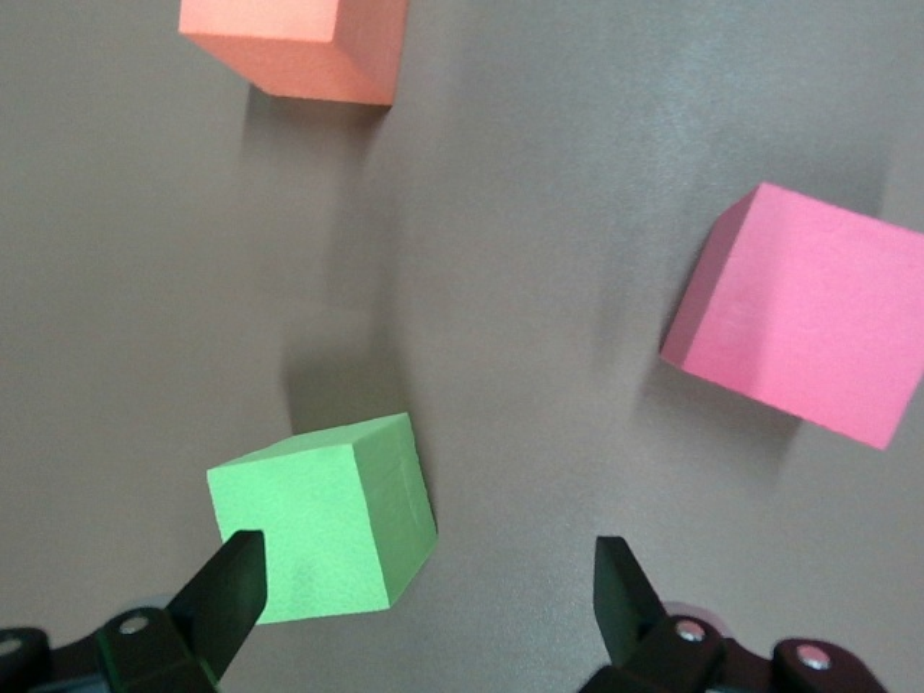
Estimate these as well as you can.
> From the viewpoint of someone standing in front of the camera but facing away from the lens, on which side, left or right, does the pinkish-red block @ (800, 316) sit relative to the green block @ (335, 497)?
right
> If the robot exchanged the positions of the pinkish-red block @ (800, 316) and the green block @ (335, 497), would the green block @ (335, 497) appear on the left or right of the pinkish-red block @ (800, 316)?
right
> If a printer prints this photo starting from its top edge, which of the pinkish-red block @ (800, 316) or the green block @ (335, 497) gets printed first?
the pinkish-red block
